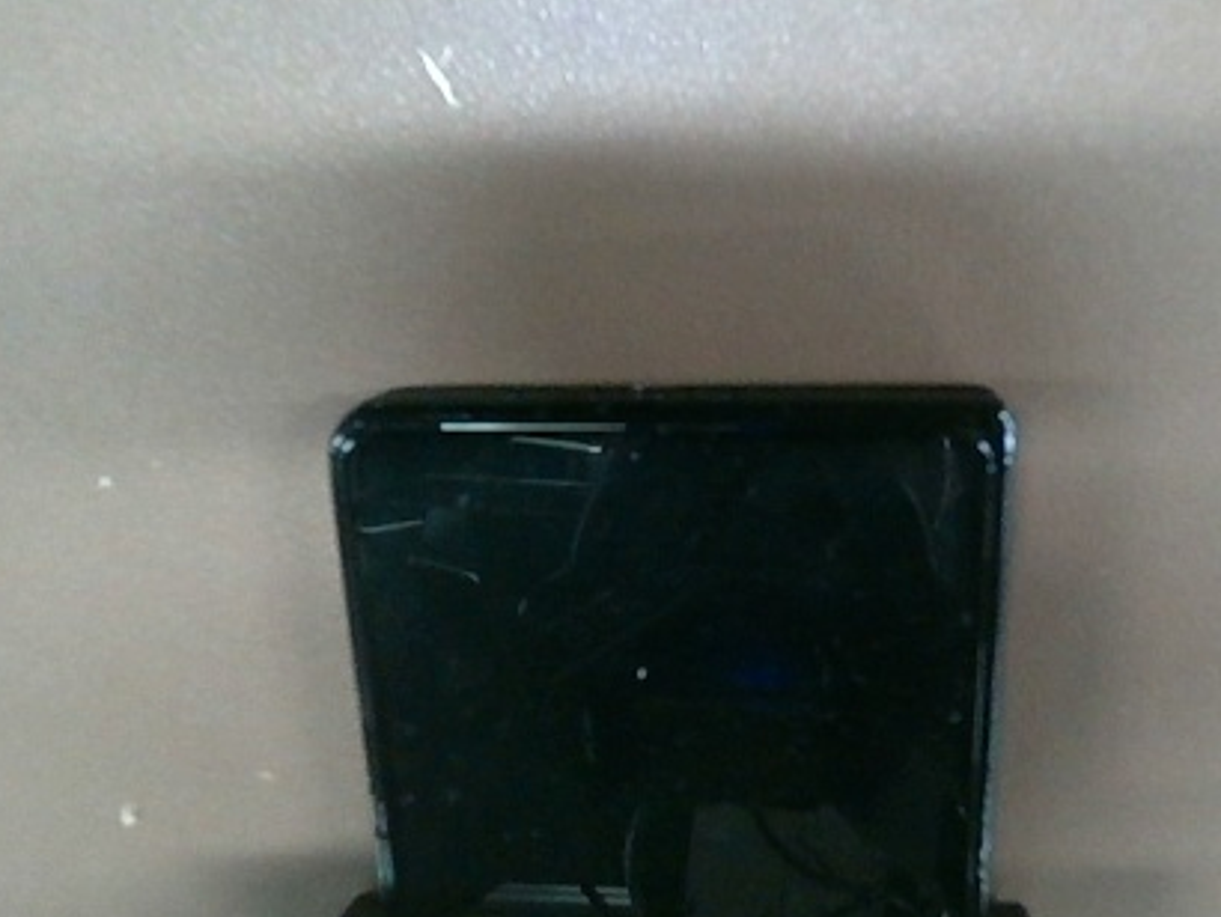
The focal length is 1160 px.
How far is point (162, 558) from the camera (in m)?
0.132
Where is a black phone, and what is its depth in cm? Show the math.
Position in the image: (671, 626)
Edges: (376, 811), (987, 811)
Span in the image = 987 − 376 = 611 px
Actual span ≈ 7.0 cm
Depth = focal length × actual span ÷ span in the image = 1160 × 7.0 ÷ 611 = 13.3 cm
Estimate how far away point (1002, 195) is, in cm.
12.1
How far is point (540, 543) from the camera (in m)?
0.121
